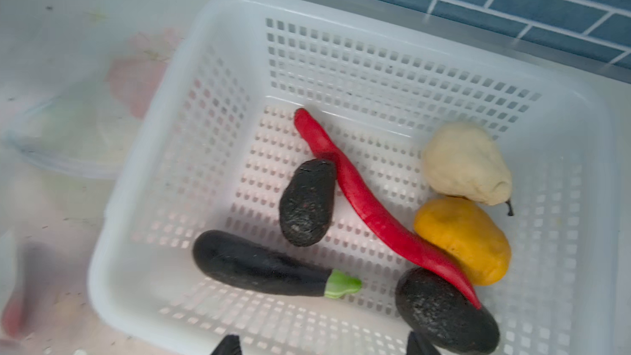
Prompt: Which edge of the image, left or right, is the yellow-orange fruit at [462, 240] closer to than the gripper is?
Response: right

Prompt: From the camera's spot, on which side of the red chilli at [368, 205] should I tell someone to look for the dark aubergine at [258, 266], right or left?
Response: left

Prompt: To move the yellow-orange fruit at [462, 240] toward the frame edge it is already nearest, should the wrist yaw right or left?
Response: left

